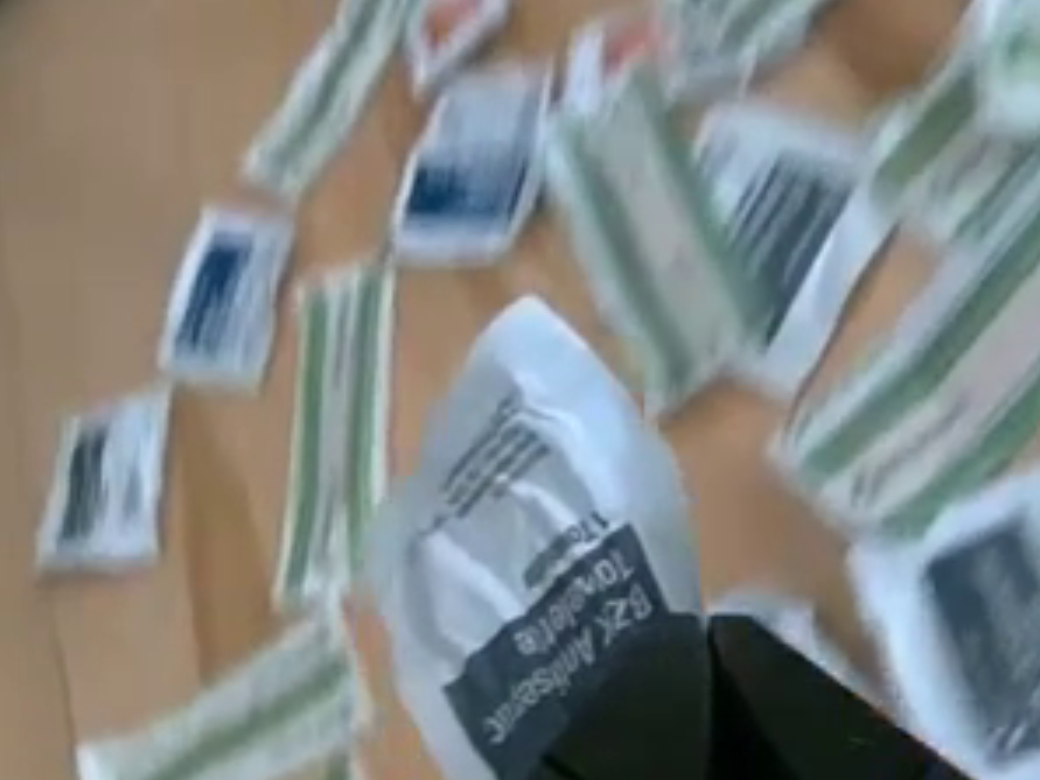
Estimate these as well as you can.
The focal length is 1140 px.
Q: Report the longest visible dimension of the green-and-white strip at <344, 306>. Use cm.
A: About 8.6 cm
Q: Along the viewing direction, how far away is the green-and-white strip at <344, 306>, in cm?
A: About 29.9 cm
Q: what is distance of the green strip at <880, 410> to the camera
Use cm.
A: About 20.8 cm
